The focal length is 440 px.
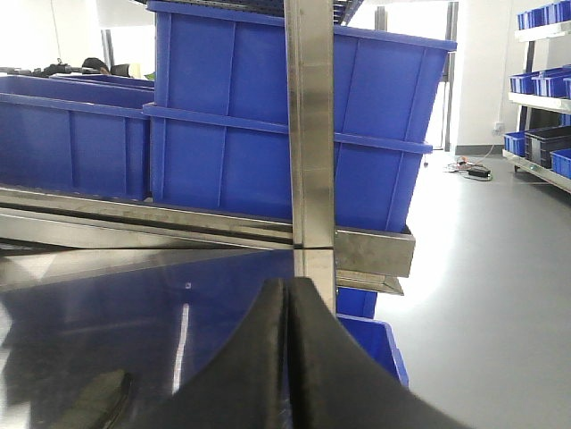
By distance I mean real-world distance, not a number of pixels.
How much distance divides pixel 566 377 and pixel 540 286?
72.7 centimetres

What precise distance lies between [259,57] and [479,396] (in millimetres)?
1451

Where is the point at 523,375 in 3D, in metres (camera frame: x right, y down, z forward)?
(0.887, 0.650, 1.652)

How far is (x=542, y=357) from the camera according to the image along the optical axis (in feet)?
5.738

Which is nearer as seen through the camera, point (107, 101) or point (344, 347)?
point (344, 347)

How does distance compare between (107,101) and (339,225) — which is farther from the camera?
(107,101)

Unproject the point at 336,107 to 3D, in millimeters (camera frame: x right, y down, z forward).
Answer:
(82, -146, 690)

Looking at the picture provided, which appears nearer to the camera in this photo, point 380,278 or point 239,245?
point 239,245

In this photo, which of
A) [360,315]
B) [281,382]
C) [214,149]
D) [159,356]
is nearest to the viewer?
[281,382]

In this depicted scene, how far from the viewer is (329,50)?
0.579m

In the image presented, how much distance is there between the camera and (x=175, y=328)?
46.5 cm

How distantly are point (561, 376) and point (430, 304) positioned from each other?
0.622m

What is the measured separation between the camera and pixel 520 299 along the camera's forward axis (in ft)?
7.081

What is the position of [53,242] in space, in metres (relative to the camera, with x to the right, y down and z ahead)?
(-0.364, 0.066, 0.700)

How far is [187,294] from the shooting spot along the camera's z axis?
1.752 feet

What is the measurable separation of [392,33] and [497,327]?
1.724m

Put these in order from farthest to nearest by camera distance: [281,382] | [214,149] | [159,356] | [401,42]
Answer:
[214,149] > [401,42] > [159,356] > [281,382]

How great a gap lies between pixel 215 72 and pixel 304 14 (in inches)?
7.35

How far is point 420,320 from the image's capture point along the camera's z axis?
2.018 meters

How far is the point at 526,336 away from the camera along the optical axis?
1.879 m

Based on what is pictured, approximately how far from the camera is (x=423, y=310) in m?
2.091

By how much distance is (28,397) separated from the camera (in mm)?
375

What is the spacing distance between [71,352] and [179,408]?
17.05 inches
